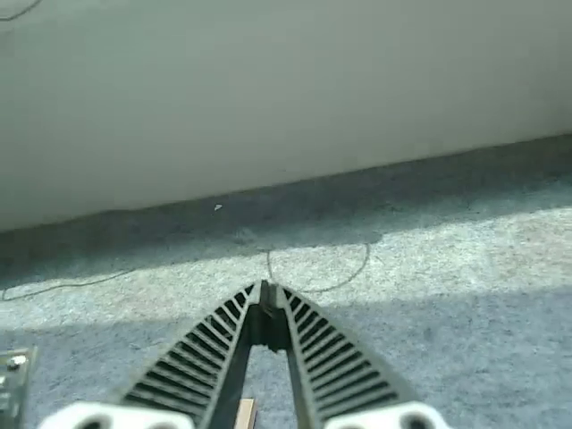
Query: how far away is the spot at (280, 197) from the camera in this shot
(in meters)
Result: 0.478 meters
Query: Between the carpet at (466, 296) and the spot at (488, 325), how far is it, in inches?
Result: 1.1 inches
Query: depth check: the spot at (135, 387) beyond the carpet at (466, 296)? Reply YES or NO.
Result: NO
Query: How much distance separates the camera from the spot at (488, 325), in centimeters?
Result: 27.1 centimeters
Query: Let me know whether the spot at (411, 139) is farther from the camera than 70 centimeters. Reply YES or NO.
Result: NO
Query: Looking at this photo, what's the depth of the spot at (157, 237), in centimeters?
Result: 47.1 centimeters
